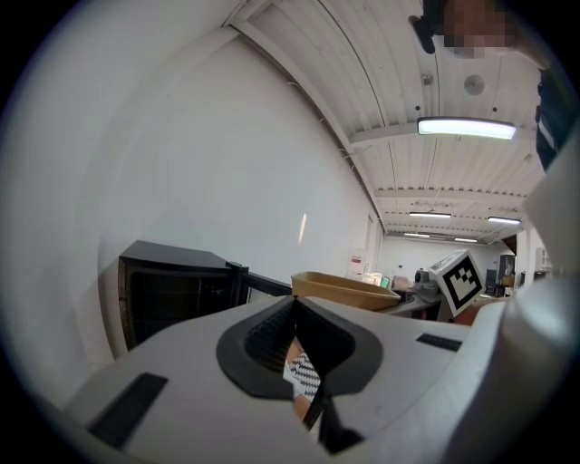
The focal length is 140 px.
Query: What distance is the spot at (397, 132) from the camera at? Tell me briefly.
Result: Roughly 4.1 feet.
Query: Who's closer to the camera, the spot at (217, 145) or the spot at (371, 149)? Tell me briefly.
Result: It's the spot at (217, 145).
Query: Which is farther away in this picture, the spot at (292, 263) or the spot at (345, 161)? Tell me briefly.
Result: The spot at (345, 161), I'd say.
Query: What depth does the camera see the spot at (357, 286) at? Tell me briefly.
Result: The spot at (357, 286) sits about 0.8 feet away.
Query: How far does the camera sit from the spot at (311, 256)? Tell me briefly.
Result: Depth: 4.8 feet.
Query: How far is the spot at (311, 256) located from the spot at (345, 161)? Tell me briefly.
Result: Roughly 5.6 feet.
